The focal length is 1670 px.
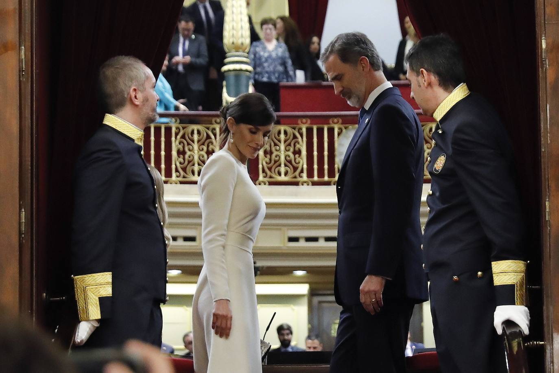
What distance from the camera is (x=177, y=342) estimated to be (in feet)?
80.1

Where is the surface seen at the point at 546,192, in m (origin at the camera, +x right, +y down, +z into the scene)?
(0.82, 0.02, 5.13)

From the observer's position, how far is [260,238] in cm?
1920

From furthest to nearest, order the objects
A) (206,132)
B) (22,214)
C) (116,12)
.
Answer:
(206,132) → (116,12) → (22,214)

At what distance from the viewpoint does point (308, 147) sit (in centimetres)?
1894

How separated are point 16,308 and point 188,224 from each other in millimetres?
13756

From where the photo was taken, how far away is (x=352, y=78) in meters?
6.06

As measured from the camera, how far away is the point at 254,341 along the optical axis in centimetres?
581

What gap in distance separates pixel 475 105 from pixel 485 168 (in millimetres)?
371

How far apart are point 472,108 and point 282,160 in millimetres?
13247

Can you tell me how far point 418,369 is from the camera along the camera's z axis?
639 centimetres

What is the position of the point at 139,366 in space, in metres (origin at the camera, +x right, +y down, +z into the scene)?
(-0.13, 0.17, 1.55)

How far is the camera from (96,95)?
606 cm

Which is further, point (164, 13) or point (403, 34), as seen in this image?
point (403, 34)

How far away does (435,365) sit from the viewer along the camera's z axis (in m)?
6.34

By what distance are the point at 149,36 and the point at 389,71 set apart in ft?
53.4

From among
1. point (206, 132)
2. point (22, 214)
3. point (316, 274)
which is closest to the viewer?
point (22, 214)

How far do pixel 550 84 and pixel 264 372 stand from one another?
2418 mm

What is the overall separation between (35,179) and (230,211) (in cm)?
76

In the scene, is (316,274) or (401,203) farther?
(316,274)

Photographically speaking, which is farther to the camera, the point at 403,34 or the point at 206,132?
the point at 403,34

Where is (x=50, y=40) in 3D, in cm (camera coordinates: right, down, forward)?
(-83, -53, 605)

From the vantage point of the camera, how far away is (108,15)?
6.31m
